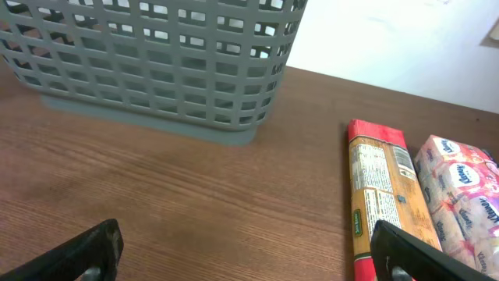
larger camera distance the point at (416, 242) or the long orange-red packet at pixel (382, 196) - the long orange-red packet at pixel (382, 196)
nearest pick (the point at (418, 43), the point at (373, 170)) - the point at (373, 170)
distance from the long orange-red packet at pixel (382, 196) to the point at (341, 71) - 0.379 meters
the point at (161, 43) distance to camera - 0.257 meters
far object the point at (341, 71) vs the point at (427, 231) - the point at (341, 71)
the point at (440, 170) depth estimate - 0.310 meters
